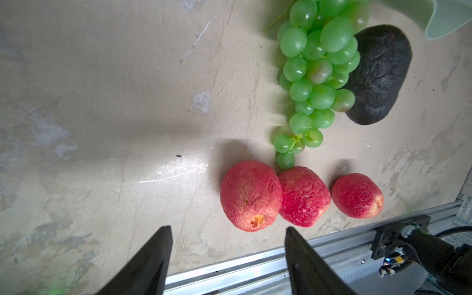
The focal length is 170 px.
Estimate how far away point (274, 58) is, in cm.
15.7
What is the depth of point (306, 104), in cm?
14.5
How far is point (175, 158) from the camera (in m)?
0.149
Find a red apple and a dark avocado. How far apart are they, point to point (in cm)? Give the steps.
Red apple: pixel (358, 197), depth ≈ 20.2 cm
Dark avocado: pixel (377, 78), depth ≈ 14.6 cm
Gap across the image ≈ 11.9 cm
Depth gap = 20.2 − 14.6 = 5.6 cm
Total distance = √(gap across the image² + depth gap²) = √(11.9² + 5.6²) = 13.2 cm
